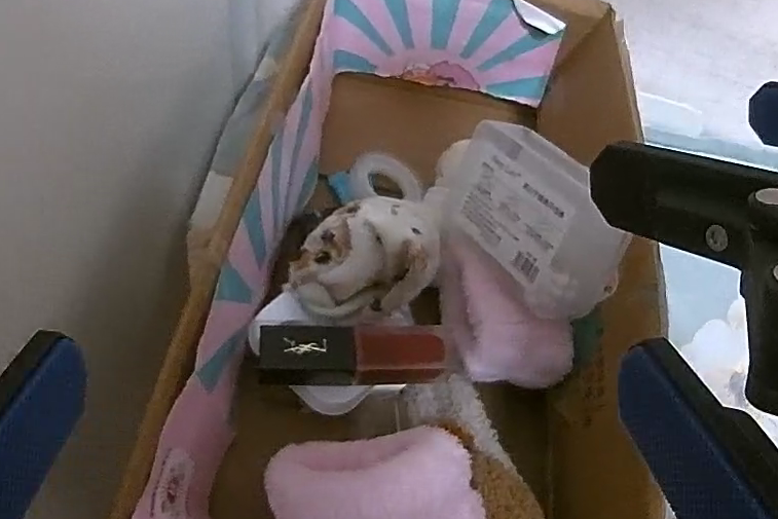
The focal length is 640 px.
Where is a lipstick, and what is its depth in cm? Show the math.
Location: (298, 354)
Edge pixels: (258, 354), (449, 354)
Span in the image = 449 − 258 = 191 px
Actual span ≈ 8.2 cm
Distance from the camera = focal length × actual span / span in the image = 640 × 8.2 / 191 = 27.5 cm
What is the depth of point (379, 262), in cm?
28.1
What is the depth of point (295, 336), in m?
0.264
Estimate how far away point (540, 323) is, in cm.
27.5
